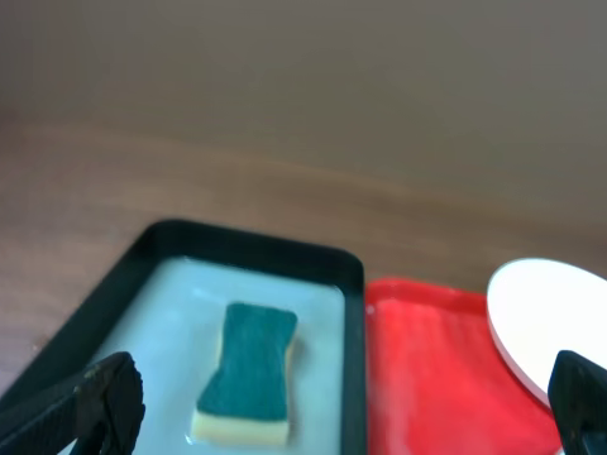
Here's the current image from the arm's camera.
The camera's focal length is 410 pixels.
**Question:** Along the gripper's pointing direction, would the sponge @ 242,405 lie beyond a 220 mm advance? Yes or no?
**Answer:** No

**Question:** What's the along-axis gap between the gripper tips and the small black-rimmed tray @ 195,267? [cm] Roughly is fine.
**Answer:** 24 cm

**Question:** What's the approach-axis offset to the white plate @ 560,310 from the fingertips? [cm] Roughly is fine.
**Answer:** 26 cm

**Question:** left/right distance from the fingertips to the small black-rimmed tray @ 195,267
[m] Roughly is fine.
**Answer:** 0.13 m left

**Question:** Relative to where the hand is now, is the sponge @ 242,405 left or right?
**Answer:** Left

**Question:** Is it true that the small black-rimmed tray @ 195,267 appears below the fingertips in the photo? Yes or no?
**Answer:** No

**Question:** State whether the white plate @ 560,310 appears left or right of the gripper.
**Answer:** Right

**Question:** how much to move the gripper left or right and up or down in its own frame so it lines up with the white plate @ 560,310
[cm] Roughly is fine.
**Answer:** 21 cm right, 18 cm down

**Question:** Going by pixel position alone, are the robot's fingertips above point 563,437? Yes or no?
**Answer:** Yes

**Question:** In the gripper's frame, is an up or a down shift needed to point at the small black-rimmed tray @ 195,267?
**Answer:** Down

